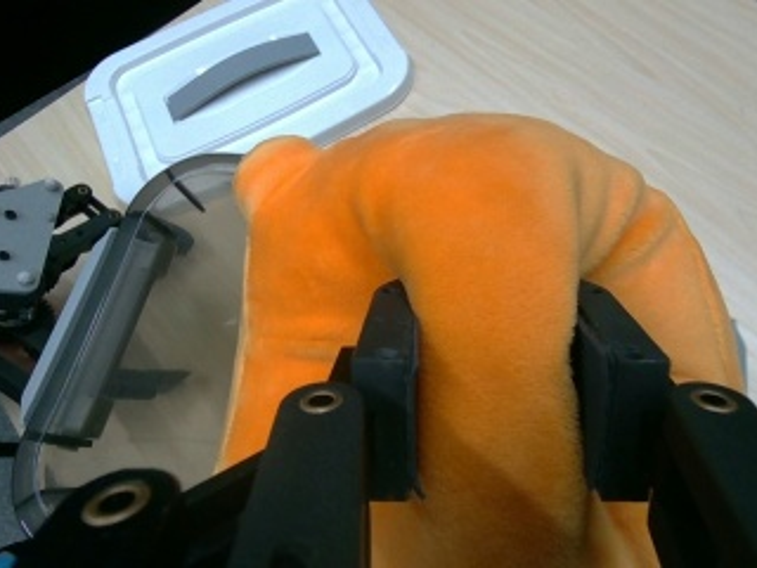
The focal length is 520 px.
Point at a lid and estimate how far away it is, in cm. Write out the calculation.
Location: (266, 69)
Edges: (96, 126), (393, 38)
Size in pixels = √((393 - 96)² + (126 - 38)²) = 310 px
Physical size ≈ 24.2 cm
Distance = focal length × physical size / size in pixels = 520 × 24.2 / 310 = 40.6 cm
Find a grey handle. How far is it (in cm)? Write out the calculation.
Location: (289, 50)
Edges: (169, 105), (310, 38)
Size in pixels = √((310 - 169)² + (105 - 38)²) = 156 px
Physical size ≈ 12.3 cm
Distance = focal length × physical size / size in pixels = 520 × 12.3 / 156 = 41.0 cm
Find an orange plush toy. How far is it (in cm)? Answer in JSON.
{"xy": [471, 207], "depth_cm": 9.0}
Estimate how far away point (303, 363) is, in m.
0.136
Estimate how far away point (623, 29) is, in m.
0.403
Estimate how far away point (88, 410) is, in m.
0.205
